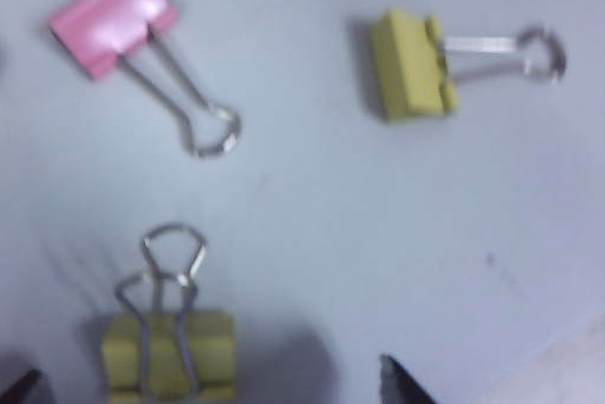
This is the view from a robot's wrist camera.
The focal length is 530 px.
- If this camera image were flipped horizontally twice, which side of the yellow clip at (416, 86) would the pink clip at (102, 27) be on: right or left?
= left
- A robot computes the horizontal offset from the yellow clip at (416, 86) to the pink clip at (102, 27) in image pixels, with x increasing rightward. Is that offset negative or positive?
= negative
